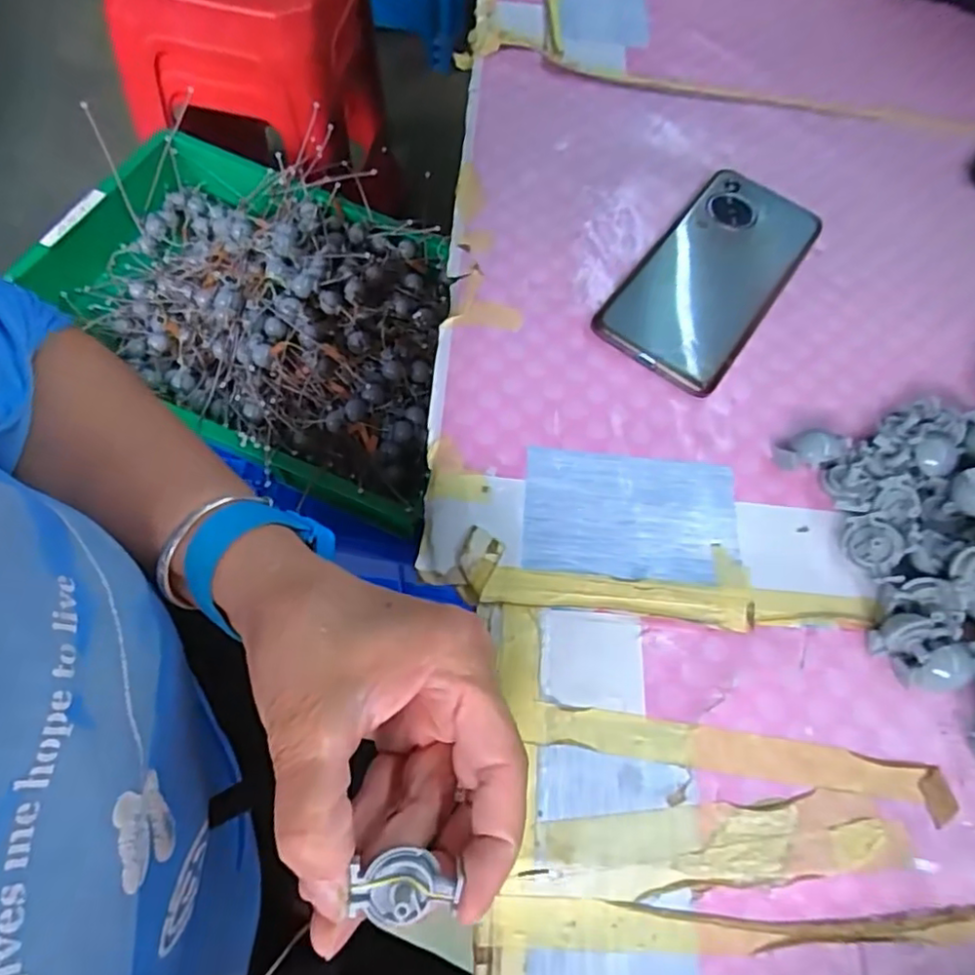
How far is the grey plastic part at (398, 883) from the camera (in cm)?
19.3
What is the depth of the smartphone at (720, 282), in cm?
36.9
